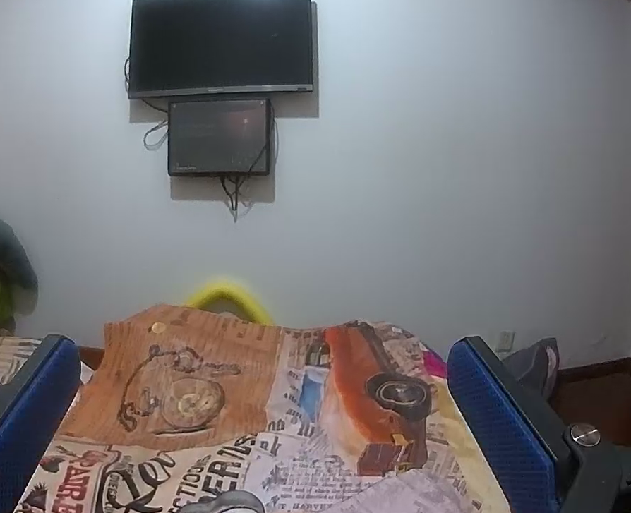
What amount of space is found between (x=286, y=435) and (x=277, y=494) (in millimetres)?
188

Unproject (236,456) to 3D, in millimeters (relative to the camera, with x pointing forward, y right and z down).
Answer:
(572, -105, 288)

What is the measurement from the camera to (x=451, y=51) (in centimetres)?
154.7

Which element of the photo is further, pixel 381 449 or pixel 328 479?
pixel 381 449

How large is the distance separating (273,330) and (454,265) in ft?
3.004

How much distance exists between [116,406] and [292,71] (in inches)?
49.61

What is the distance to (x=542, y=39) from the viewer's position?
5.038 feet

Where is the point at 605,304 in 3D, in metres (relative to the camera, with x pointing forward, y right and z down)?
(1.780, 1.427, 0.262)

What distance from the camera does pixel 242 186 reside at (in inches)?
64.36

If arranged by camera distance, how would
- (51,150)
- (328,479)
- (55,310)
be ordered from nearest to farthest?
(328,479) → (51,150) → (55,310)

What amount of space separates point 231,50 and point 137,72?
0.376 m

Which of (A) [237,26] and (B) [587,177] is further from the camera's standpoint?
(B) [587,177]

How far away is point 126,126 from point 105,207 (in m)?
0.347

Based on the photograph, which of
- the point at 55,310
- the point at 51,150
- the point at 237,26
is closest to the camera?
the point at 237,26

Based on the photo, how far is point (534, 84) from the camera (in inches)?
61.94

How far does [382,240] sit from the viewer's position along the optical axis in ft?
5.536

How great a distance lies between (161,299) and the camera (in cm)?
171.6

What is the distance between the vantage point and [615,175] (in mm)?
1651

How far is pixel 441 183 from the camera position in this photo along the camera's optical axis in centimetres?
164.8

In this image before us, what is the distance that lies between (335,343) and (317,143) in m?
0.849

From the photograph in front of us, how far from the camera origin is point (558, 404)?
5.566 ft

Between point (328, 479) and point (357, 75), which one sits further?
point (357, 75)

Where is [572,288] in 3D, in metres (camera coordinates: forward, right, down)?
(1.755, 1.185, 0.167)
